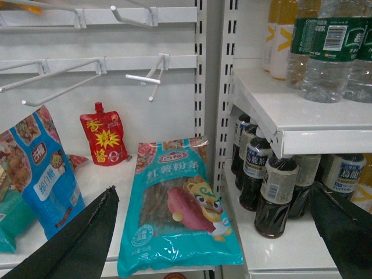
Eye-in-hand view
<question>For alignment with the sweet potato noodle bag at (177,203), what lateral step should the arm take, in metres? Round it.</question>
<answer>Left 0.03 metres</answer>
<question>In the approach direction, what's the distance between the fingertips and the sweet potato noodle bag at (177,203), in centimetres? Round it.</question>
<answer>25 centimetres</answer>
